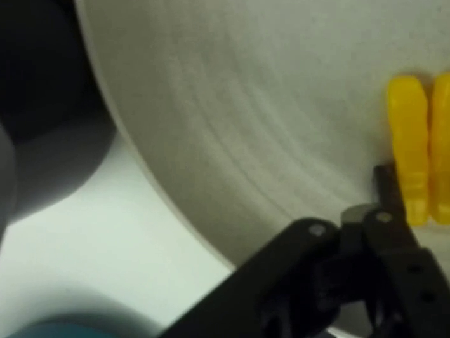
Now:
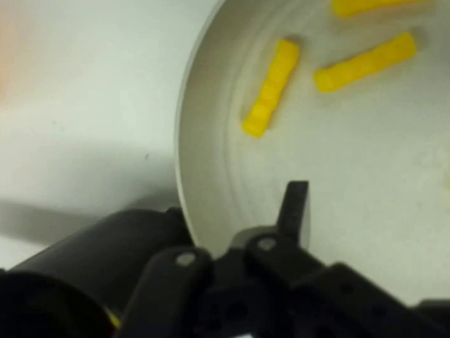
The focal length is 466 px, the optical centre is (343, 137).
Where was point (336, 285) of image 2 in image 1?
on the gripper
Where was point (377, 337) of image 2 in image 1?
on the gripper
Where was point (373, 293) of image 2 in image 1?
on the gripper
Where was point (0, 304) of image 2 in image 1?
out of view
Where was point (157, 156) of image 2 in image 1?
out of view
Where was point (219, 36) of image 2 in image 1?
out of view
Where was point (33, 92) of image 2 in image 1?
out of view
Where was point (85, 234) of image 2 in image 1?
out of view
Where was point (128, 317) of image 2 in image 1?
on the gripper
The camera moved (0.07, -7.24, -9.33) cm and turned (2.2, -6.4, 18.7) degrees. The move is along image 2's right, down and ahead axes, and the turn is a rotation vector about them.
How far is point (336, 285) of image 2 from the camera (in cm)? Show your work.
In image 1: it moves with the camera, so can't triangulate
Depth by eye ≈ 9.3 cm
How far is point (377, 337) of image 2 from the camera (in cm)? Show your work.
In image 1: it moves with the camera, so can't triangulate
Depth by eye ≈ 7.9 cm
